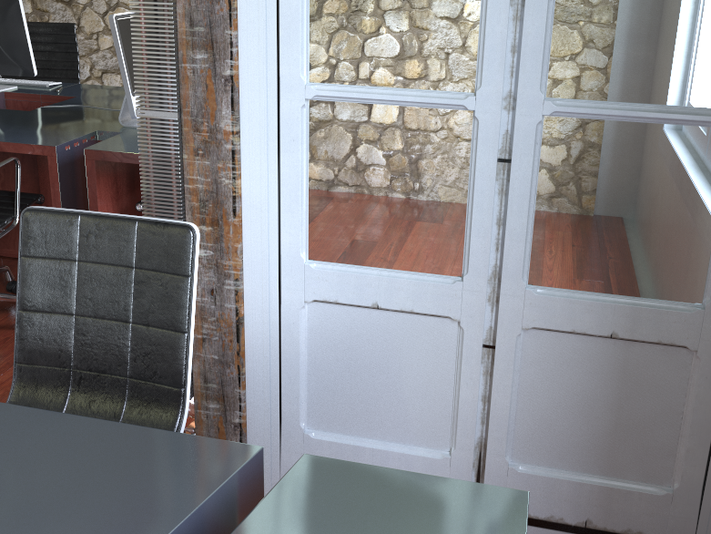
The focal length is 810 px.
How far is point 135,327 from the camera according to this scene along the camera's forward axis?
179 centimetres

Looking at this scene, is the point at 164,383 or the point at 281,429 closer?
the point at 164,383

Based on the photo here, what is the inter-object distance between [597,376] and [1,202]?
245 centimetres

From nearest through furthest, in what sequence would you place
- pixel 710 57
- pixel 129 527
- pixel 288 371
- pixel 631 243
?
pixel 129 527 < pixel 710 57 < pixel 631 243 < pixel 288 371

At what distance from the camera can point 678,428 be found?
1980 millimetres

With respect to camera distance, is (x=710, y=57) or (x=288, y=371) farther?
(x=288, y=371)

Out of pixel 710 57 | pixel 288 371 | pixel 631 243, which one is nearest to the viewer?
pixel 710 57

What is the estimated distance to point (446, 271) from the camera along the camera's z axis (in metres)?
1.97

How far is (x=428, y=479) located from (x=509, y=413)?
748mm

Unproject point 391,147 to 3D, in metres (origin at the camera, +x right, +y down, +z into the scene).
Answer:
(0.09, -0.28, 1.89)

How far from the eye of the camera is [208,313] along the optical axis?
2.15 meters

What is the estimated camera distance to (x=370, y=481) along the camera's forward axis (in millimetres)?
1351

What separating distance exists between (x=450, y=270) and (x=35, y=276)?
96cm

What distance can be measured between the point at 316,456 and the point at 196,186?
2.89 feet

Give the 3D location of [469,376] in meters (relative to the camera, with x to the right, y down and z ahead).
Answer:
(0.29, 0.27, 2.05)

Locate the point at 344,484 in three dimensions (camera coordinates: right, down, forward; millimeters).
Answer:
(-18, 353, 1343)

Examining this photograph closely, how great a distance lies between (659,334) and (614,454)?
35 cm

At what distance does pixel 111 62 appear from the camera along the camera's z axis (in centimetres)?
519

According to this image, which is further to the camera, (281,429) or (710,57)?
(281,429)

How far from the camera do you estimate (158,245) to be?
5.74ft

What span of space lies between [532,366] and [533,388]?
0.06 meters

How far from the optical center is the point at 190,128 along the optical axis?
1.97 metres

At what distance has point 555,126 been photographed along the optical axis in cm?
178
